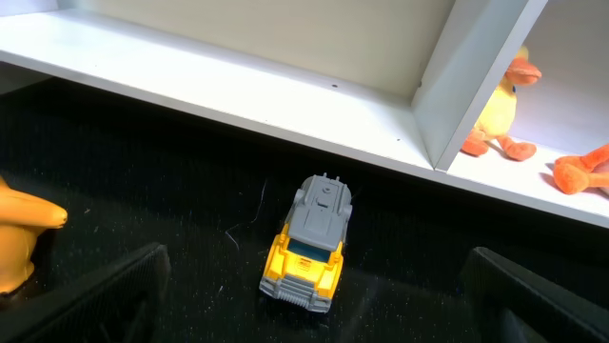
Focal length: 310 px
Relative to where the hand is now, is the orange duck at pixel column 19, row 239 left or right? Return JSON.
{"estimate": "left"}
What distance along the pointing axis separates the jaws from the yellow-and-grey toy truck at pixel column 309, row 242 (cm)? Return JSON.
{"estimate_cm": 10.4}
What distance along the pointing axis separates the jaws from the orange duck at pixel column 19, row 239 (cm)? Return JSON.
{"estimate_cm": 7.9}
